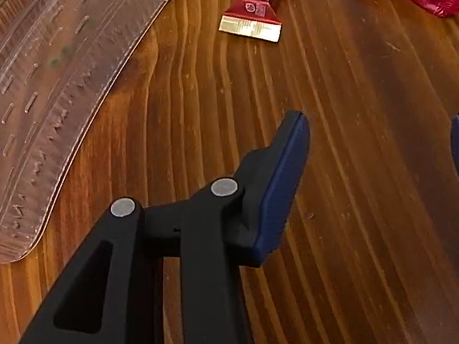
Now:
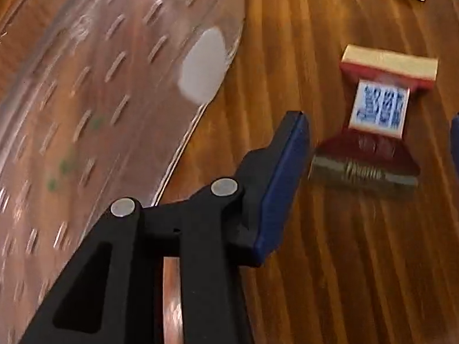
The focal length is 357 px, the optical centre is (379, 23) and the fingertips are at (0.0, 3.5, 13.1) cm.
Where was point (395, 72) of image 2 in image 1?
out of view
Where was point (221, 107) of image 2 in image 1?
[173, 5]
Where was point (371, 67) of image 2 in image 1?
out of view
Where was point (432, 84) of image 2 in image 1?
out of view
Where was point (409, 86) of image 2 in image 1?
out of view
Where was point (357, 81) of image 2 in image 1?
out of view
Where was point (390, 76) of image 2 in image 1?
out of view
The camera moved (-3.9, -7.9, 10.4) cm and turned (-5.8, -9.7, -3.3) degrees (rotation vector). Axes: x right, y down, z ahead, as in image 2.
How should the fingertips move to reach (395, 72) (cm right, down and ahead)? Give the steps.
In image 1: out of view, so can't triangulate
Estimated depth: about 14.3 cm
Right of the camera = (x - centre x) * depth / focal length = (395 - 379) * 14.3 / 357 = 0.6 cm
Down from the camera = (y - centre y) * depth / focal length = (72 - 23) * 14.3 / 357 = 2.0 cm
Offset = (right, down, depth) - fingertips = (0.6, 2.0, 14.3) - (0.0, 3.5, 13.1) = (0.6, -1.5, 1.2) cm
Between the fingers? no
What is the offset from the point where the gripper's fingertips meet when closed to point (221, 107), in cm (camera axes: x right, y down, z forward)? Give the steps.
In image 1: (173, 5)
Lens distortion: too large to triangulate
Estimated depth: about 14.0 cm
Right of the camera: about -6.8 cm
Down from the camera: about 3.6 cm
Offset = (right, down, depth) - fingertips = (-6.8, 3.6, 14.0) - (0.0, 3.5, 13.1) = (-6.8, 0.1, 0.9) cm
Between the fingers? no
